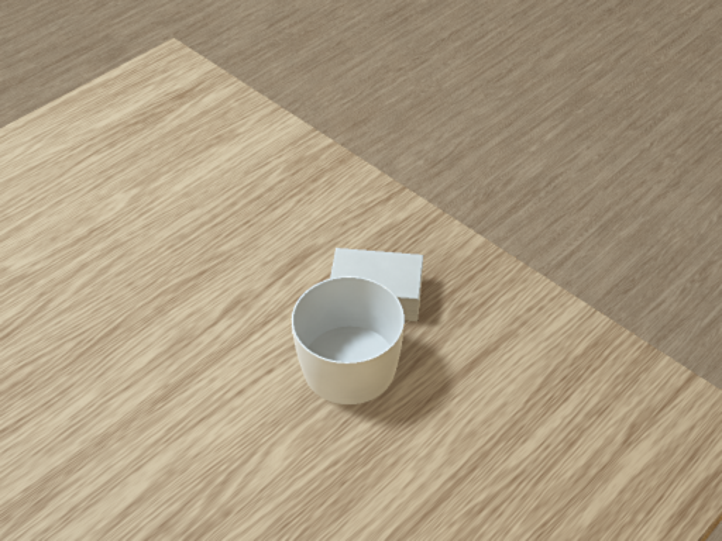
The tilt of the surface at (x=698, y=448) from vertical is 90°.
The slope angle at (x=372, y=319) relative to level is 83°.
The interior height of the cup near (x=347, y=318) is 6.3 cm.
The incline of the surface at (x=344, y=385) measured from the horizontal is 85°.
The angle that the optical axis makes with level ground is 48°.
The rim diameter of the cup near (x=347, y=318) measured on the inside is 9.4 cm.
